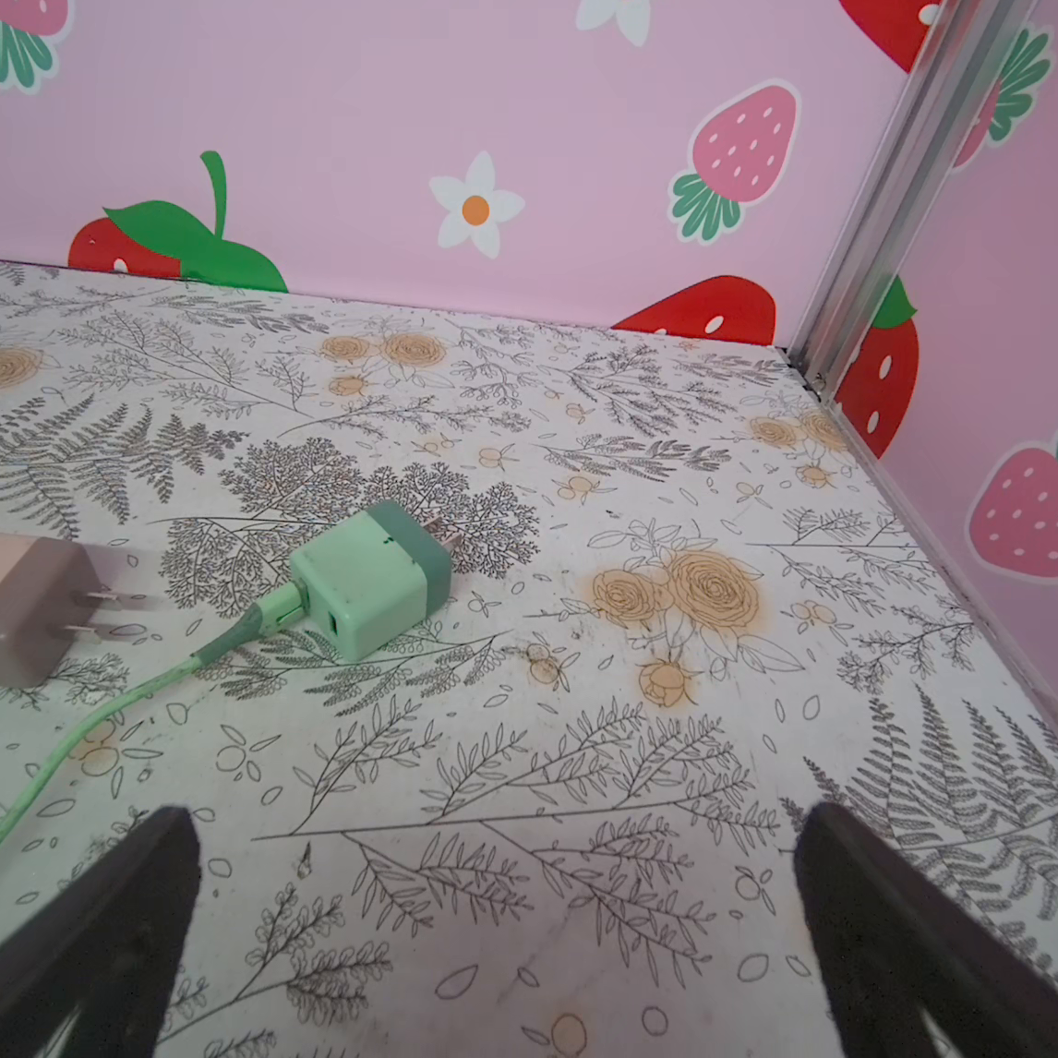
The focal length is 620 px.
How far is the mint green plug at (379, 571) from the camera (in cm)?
21.5
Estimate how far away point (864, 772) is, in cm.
21.8
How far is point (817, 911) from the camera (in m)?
0.092
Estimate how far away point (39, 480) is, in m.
0.266
